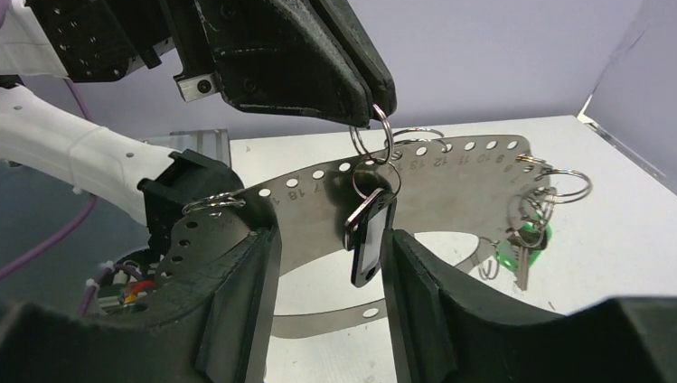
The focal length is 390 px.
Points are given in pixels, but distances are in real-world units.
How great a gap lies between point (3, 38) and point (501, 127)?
74.2cm

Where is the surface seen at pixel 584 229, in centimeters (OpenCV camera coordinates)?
(35.4, 5.5, 56.2)

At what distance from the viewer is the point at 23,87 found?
388mm

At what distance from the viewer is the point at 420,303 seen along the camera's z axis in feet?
0.28

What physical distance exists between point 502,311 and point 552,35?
78.8 cm

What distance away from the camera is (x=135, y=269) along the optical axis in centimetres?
43.5

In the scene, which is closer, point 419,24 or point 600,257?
point 600,257

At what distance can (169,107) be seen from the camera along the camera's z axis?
0.61m

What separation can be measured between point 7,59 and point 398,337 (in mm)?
361

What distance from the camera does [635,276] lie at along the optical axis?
1.649 feet

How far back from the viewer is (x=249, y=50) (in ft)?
0.50

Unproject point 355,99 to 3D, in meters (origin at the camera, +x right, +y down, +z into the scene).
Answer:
(0.005, -0.028, 0.119)

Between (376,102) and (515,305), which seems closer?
(515,305)

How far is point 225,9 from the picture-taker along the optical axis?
0.492 feet

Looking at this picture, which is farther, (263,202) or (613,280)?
(613,280)

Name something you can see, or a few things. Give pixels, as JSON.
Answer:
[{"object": "black tag", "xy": [367, 243]}, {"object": "keyring", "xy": [465, 189]}, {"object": "green-tagged key", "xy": [511, 257]}, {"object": "small split ring", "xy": [374, 134]}]

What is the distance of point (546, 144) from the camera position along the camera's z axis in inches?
28.78
